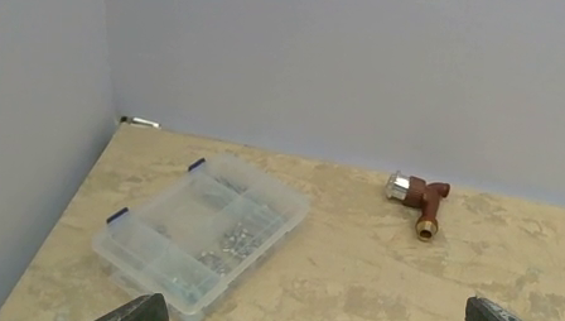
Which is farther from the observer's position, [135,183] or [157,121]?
[157,121]

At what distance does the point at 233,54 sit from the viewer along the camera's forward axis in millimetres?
713

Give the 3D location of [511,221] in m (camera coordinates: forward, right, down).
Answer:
(0.705, 0.310, 0.082)

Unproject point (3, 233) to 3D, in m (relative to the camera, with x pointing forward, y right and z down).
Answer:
(0.559, -0.273, 0.073)

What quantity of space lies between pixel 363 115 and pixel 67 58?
35.9 centimetres

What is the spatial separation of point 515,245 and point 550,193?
130mm

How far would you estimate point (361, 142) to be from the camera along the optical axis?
0.75 meters

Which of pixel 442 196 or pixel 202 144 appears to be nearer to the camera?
pixel 442 196

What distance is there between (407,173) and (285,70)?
22.3cm

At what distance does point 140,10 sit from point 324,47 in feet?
0.75

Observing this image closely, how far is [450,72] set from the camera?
0.68 meters

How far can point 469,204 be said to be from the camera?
724mm

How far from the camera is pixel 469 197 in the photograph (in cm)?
73.4

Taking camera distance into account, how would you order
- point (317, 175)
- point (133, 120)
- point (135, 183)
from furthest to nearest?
1. point (133, 120)
2. point (317, 175)
3. point (135, 183)

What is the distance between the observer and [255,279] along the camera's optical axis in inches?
23.01

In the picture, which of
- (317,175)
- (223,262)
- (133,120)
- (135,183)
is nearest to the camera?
(223,262)

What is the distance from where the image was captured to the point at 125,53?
737 mm

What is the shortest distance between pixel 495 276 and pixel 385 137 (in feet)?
0.78

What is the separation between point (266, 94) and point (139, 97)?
0.17m

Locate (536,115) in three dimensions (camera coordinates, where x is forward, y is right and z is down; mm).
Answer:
(686, 331, -59)

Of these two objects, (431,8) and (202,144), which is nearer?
(431,8)

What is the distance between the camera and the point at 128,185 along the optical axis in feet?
2.23

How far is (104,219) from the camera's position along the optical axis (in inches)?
24.86
